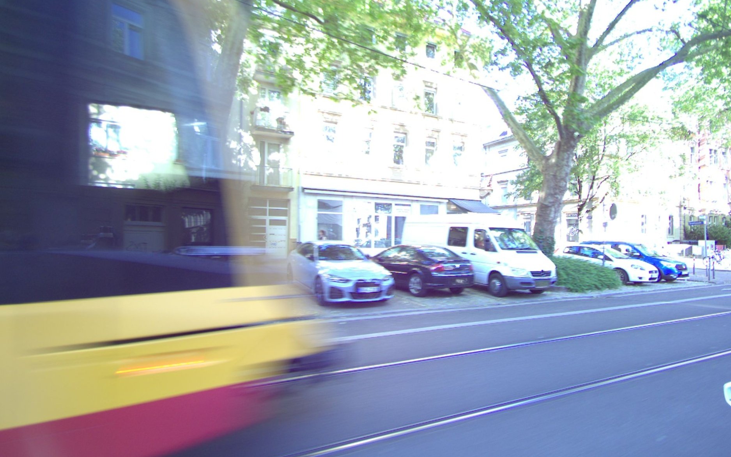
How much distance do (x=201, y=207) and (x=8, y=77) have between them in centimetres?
86

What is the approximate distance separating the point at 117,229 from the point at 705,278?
70.1ft

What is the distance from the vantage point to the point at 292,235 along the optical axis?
2.17 metres

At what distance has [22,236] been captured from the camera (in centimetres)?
156

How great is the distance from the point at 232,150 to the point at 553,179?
47.5 ft

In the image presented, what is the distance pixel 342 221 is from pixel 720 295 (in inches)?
508

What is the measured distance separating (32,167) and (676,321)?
915cm

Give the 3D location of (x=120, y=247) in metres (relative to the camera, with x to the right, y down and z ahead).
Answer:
(-1.10, 0.08, 1.74)

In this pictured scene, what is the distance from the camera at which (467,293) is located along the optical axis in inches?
454

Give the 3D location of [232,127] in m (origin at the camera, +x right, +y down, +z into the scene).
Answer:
(-0.70, -0.51, 2.04)

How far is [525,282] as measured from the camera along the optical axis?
10.9 m

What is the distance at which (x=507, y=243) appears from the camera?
43.4ft

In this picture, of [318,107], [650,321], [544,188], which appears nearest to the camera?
[318,107]

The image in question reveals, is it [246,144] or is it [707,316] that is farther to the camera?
[707,316]

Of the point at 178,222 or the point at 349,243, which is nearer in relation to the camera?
the point at 178,222

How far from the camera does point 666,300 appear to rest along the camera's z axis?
32.1 ft

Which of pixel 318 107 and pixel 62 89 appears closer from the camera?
pixel 62 89

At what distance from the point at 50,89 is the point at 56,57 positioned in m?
0.14

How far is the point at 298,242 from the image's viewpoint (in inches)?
89.8

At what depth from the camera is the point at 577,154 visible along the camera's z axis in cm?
2880

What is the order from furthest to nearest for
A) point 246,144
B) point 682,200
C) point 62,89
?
point 682,200
point 246,144
point 62,89

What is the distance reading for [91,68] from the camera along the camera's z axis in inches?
68.2

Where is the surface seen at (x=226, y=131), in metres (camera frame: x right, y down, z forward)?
(-0.74, -0.49, 2.05)
